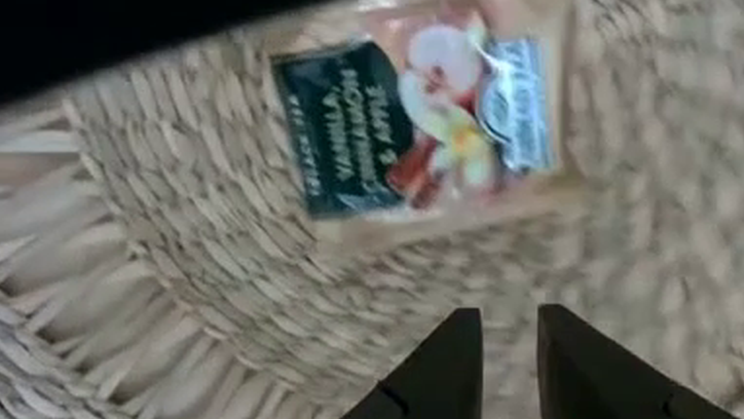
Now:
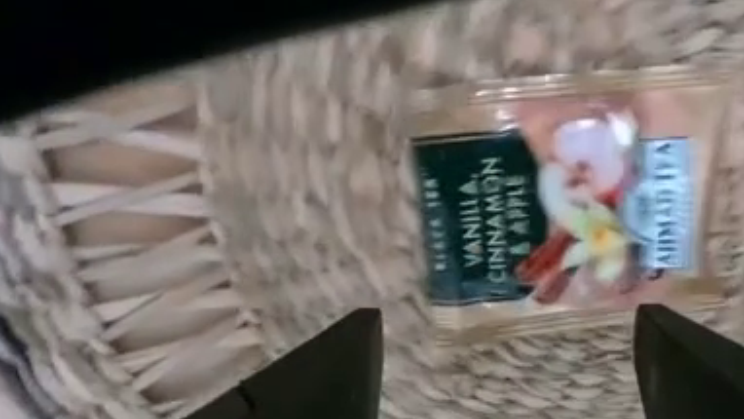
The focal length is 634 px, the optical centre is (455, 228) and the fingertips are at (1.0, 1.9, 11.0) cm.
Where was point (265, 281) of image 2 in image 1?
[146, 212]
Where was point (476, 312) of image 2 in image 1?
[357, 225]
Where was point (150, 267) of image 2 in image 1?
[28, 208]
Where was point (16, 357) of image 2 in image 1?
out of view
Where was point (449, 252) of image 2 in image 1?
[321, 167]
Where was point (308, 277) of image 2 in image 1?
[189, 204]
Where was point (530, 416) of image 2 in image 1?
[427, 323]
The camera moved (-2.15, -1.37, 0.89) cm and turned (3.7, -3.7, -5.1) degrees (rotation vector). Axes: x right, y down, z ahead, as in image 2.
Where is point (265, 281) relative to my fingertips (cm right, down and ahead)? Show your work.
Same point in image 1: (146, 212)
Lens distortion: small
Without the rotation = (146, 212) rotated by (-3.7, 3.7, 5.1) degrees = (196, 228)
Shift in x = 196 − 265 = -69 px
Pixels from centre = 196 − 455 = -259 px
Depth = (focal length × move right − pixels from centre × move ahead) ÷ shift = (634 × (-2.15) − (-259) × 0.89) ÷ (-69) = (-1363.1 − (-230.51)) ÷ (-69) = -1132.59 ÷ (-69) = 16.4 cm
Right of the camera = (x − centre x) × depth ÷ focal length = (265 − 455) × 16.4 ÷ 634 = -4.9 cm
Down from the camera = (y − centre y) × depth ÷ focal length = (281 − 228) × 16.4 ÷ 634 = 1.4 cm
From the fingertips = (right, down, depth) − fingertips = (-4.9, 1.4, 16.4) − (1.0, 1.9, 11.0) = (-5.9, -0.5, 5.4) cm
Between the fingers? no
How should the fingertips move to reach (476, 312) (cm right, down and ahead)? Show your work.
Same point in image 1: (357, 225)
Lens distortion: small
Without the rotation = (357, 225) rotated by (-3.7, 3.7, 5.1) degrees = (397, 259)
Shift in x = 397 − 476 = -79 px
Pixels from centre = 397 − 455 = -58 px
Depth = (focal length × move right − pixels from centre × move ahead) ÷ shift = (634 × (-2.15) − (-58) × 0.89) ÷ (-79) = (-1363.1 − (-51.62)) ÷ (-79) = -1311.48 ÷ (-79) = 16.6 cm
Right of the camera = (x − centre x) × depth ÷ focal length = (476 − 455) × 16.6 ÷ 634 = 0.5 cm
Down from the camera = (y − centre y) × depth ÷ focal length = (312 − 228) × 16.6 ÷ 634 = 2.2 cm
From the fingertips = (right, down, depth) − fingertips = (0.5, 2.2, 16.6) − (1.0, 1.9, 11.0) = (-0.5, 0.3, 5.6) cm
Between the fingers? no
